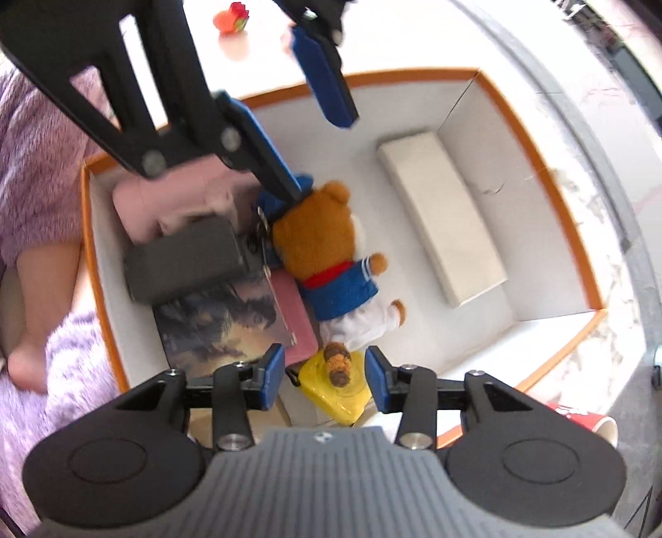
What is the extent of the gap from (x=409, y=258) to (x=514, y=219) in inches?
4.33

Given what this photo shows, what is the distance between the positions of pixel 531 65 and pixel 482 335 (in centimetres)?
157.9

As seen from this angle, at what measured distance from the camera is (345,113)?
139 mm

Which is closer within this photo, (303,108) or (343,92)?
(343,92)

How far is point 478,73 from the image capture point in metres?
0.207

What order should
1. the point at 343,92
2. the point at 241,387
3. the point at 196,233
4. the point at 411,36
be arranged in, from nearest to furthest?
the point at 241,387, the point at 343,92, the point at 196,233, the point at 411,36

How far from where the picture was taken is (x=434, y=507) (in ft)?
0.124

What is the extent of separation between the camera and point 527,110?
31.9 centimetres

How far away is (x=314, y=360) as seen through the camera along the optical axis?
0.213 m

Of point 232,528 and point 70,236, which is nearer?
point 232,528

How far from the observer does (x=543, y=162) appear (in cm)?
19.4

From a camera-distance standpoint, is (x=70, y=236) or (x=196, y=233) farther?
(x=70, y=236)

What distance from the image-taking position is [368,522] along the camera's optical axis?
0.119ft

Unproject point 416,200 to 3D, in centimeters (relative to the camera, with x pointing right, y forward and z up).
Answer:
(7.7, 25.5, 6.8)

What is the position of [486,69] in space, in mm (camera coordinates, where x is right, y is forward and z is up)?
(229, 325, 299)

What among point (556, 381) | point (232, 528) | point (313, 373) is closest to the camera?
point (232, 528)

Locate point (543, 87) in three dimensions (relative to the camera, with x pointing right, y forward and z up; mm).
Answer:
(1012, 965, 890)

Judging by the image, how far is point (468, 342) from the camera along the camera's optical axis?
25.4cm

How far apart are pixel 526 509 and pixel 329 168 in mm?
269

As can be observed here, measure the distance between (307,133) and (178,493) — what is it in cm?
23.7

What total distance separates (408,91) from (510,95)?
243 mm

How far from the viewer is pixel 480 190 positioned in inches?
10.50

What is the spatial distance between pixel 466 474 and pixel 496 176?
0.893 ft
